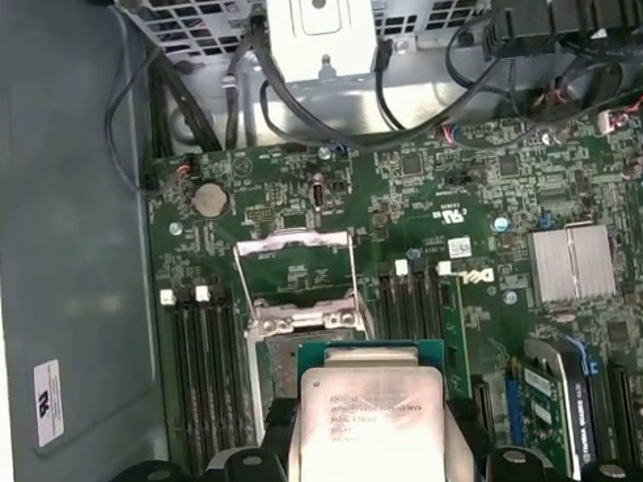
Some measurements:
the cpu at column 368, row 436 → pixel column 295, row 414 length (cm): 2
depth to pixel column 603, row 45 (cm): 24
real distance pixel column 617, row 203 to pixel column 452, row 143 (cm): 11
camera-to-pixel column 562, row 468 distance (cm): 24
